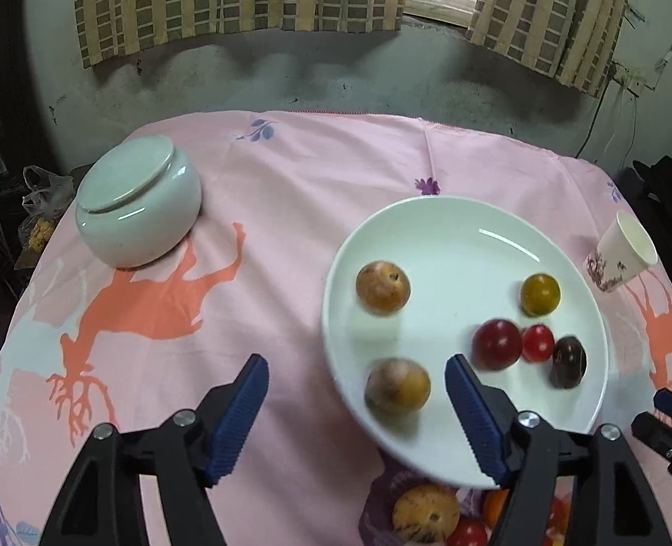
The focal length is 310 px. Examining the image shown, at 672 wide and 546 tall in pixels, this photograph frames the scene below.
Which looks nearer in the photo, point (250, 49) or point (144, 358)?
point (144, 358)

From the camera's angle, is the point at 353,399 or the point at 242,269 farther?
the point at 242,269

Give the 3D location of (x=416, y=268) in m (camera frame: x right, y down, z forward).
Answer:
(0.070, -0.004, 0.259)

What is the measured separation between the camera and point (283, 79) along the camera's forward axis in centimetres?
73.4

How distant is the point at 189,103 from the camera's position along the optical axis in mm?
760

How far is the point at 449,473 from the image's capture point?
145 millimetres

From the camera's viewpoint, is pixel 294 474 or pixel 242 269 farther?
pixel 242 269

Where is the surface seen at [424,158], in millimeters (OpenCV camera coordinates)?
(107, -141, 348)

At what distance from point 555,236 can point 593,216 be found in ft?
0.373

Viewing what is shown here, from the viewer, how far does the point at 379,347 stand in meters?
0.217

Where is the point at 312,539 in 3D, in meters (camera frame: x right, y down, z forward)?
(-0.019, 0.170, 0.140)

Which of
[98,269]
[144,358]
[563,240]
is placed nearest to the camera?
[144,358]

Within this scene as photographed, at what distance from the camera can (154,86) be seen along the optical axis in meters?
0.691

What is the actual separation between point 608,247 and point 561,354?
0.484 feet

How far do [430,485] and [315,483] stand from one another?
0.239ft

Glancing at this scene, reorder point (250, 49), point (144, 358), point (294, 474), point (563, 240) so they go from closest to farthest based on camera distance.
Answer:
point (294, 474) < point (144, 358) < point (563, 240) < point (250, 49)

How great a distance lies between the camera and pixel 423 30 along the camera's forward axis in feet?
1.944

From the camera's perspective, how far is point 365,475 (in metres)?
0.167

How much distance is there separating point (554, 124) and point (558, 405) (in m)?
1.003

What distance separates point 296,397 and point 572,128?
3.823 ft

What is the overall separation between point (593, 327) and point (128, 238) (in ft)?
1.389

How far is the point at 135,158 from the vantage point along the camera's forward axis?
217 millimetres

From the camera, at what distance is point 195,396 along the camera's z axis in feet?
0.627
